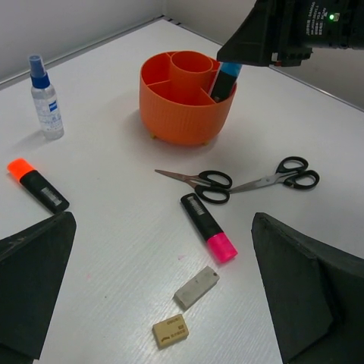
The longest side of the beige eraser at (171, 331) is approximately 34 millimetres.
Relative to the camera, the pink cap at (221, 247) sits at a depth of 363 millimetres.
